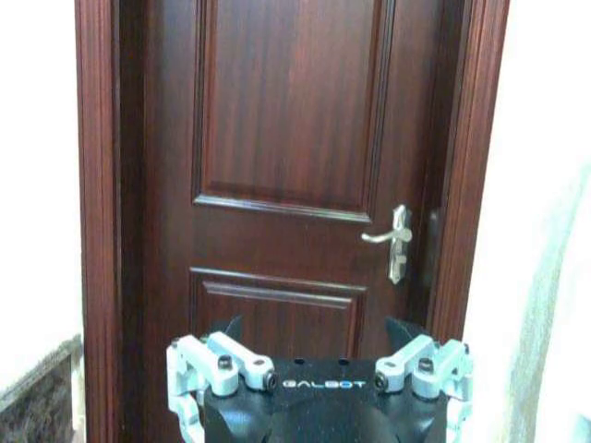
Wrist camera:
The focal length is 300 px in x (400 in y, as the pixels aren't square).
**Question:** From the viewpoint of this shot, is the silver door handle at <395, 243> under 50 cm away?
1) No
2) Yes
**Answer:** 1

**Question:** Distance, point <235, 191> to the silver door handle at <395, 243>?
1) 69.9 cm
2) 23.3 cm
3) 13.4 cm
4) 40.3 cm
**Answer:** 4

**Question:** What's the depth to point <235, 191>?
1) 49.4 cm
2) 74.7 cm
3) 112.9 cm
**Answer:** 2

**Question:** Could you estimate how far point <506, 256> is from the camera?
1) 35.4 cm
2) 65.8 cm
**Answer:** 2

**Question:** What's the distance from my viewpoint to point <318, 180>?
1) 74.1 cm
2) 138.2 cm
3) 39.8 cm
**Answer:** 1

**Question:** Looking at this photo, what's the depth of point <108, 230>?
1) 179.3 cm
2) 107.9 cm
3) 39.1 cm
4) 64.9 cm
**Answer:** 4

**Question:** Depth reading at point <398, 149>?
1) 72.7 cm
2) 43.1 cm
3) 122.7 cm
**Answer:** 1

